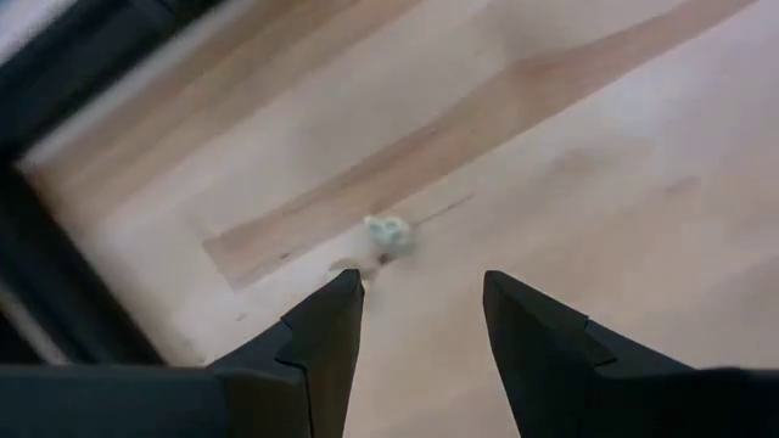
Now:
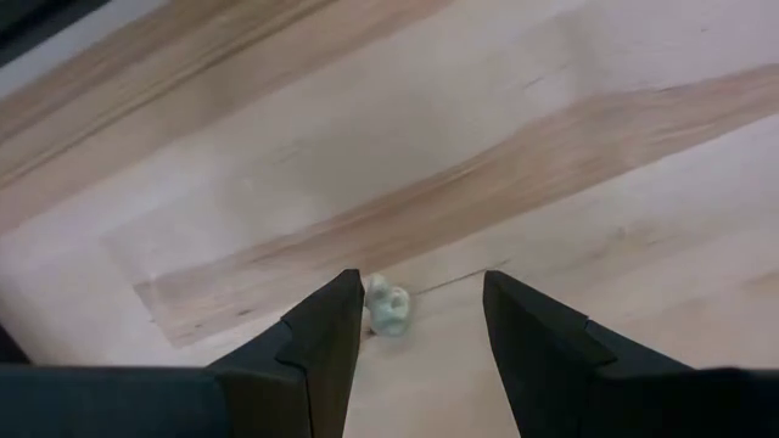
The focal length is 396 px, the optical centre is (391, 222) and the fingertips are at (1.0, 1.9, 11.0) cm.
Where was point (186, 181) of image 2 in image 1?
[236, 158]
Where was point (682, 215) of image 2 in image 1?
[604, 142]
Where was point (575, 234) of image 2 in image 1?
[525, 165]
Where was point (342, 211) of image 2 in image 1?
[350, 165]
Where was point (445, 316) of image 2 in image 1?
[439, 240]
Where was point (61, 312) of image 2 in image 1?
[150, 270]
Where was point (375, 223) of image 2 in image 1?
[377, 173]
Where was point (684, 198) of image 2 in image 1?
[603, 129]
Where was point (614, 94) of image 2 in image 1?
[534, 57]
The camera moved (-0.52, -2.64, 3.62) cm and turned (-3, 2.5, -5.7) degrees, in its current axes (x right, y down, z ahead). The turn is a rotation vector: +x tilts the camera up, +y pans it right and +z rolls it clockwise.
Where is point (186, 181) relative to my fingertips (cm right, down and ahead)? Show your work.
Match in image 1: (236, 158)
Lens distortion: small
Corrected for the turn = (236, 158) rotated by (3, -2.5, 5.7) degrees = (222, 119)
Shift in y = 119 - 181 = -62 px
Pixels from centre = 119 - 222 = -103 px
Depth = (focal length * move down - pixels from centre * move ahead) / shift = (396 * (-2.64) - (-103) * 3.62) / (-62) = (-1045.44 - (-372.86)) / (-62) = -672.58 / (-62) = 10.8 cm
Right of the camera = (x - centre x) * depth / focal length = (186 - 391) * 10.8 / 396 = -5.6 cm
Down from the camera = (y - centre y) * depth / focal length = (181 - 222) * 10.8 / 396 = -1.1 cm
Offset = (right, down, depth) - fingertips = (-5.6, -1.1, 10.8) - (1.0, 1.9, 11.0) = (-6.6, -3.0, -0.2) cm
Between the fingers? no
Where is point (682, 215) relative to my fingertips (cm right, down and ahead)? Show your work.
Match in image 1: (604, 142)
Lens distortion: small
Corrected for the turn = (604, 142) rotated by (3, -2.5, 5.7) degrees = (592, 143)
Shift in x = 592 - 682 = -90 px
Pixels from centre = 592 - 391 = 201 px
Depth = (focal length * move right - pixels from centre * move ahead) / shift = (396 * (-0.52) - 201 * 3.62) / (-90) = (-205.92 - 727.62) / (-90) = -933.54 / (-90) = 10.4 cm
Right of the camera = (x - centre x) * depth / focal length = (682 - 391) * 10.4 / 396 = 7.6 cm
Down from the camera = (y - centre y) * depth / focal length = (215 - 222) * 10.4 / 396 = -0.2 cm
Offset = (right, down, depth) - fingertips = (7.6, -0.2, 10.4) - (1.0, 1.9, 11.0) = (6.6, -2.1, -0.6) cm
Between the fingers? no
